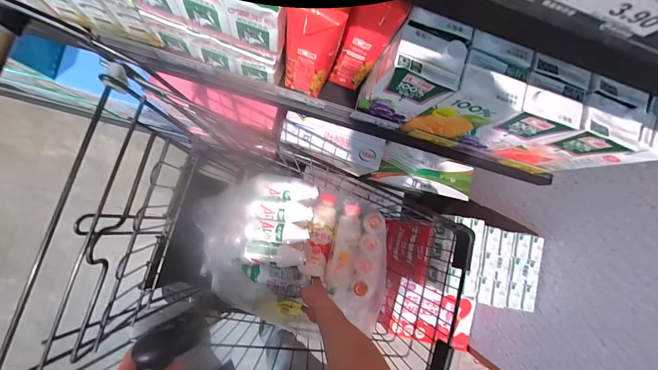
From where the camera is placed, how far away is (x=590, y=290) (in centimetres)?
65.3

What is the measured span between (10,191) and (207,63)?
1.157 metres

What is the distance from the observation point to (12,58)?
24.66 inches

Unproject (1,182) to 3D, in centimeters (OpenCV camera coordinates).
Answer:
(-118.3, -1.1, 105.4)

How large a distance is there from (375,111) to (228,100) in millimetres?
331

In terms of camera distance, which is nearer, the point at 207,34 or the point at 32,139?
the point at 207,34

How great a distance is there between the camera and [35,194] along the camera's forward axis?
3.632 ft

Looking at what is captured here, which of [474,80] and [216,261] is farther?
[216,261]

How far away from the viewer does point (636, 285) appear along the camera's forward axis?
574 mm

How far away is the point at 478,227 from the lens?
740mm

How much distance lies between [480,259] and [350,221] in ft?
1.153

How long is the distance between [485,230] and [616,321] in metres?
0.287

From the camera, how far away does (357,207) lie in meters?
0.691

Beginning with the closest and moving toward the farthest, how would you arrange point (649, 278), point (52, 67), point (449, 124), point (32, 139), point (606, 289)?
point (449, 124) → point (649, 278) → point (606, 289) → point (52, 67) → point (32, 139)

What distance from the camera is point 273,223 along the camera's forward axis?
648 mm

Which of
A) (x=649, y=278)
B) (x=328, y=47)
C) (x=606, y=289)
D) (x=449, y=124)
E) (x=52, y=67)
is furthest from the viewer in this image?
(x=52, y=67)

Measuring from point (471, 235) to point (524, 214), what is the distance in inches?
16.53

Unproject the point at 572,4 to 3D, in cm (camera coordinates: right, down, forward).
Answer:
(17.1, -12.6, 20.5)

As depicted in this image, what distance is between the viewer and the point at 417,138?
57.5 centimetres

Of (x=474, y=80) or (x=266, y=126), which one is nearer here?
(x=474, y=80)

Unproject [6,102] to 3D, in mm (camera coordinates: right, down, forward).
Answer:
(-1116, -287, 1010)

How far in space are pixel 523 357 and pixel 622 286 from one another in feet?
1.009

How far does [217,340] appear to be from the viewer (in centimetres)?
57.7
